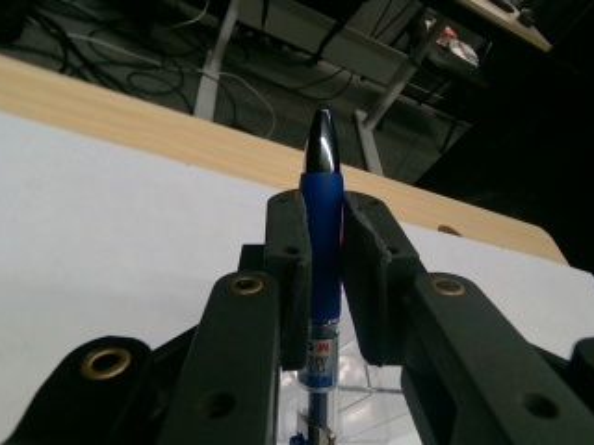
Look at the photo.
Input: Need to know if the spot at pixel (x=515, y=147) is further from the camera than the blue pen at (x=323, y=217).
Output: yes
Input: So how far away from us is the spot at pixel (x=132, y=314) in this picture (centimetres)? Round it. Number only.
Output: 26
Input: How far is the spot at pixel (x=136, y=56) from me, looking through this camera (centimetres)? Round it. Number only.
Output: 144
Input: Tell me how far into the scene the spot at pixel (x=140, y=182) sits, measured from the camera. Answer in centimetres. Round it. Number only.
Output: 32
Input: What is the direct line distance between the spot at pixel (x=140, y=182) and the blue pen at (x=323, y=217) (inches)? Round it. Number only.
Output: 10
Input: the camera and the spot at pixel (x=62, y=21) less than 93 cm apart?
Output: no
